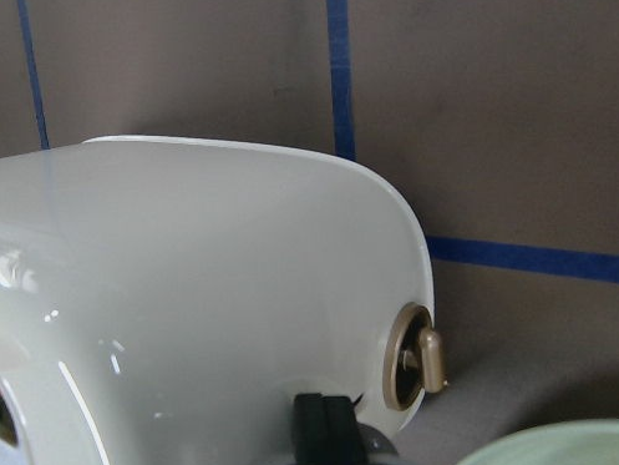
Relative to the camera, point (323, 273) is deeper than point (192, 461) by forty-seven millimetres.
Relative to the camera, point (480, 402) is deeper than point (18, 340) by one hundred twenty-five millimetres.
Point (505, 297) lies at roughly two hundred thirty-two millimetres from the camera.
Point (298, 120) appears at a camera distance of two hundred sixty-seven millimetres.
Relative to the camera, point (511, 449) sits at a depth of two hundred twenty-five millimetres.
